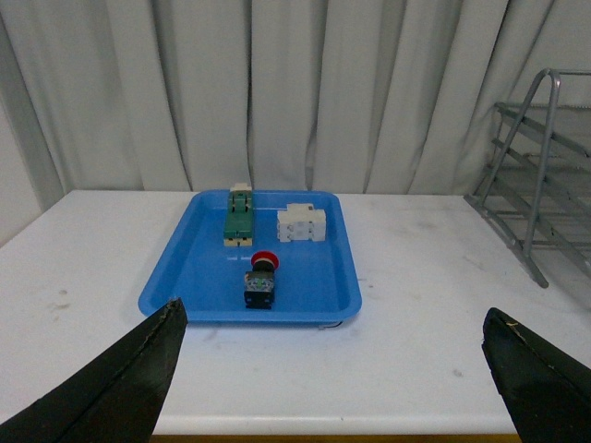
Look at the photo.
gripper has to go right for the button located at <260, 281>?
No.
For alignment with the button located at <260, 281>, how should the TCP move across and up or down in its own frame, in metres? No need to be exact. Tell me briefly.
Move 0.05 m left and 0.22 m down.
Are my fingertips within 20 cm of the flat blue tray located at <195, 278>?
No.
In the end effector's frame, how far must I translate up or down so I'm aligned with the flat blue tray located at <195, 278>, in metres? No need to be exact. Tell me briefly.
You'd move 0.25 m down.
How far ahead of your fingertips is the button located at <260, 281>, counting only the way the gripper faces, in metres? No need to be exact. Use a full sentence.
The forward offset of the button located at <260, 281> from the gripper's fingertips along the gripper's axis is 0.29 m.
